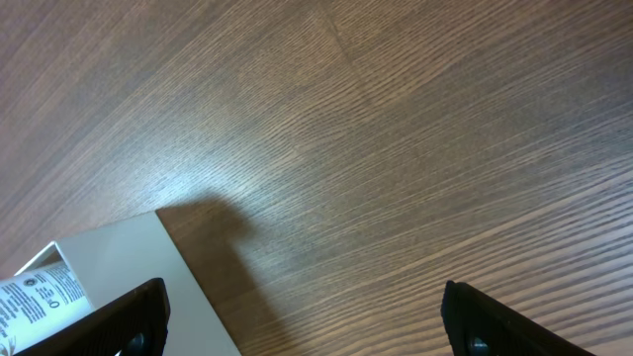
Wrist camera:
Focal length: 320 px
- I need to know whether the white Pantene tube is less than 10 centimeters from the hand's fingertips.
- no
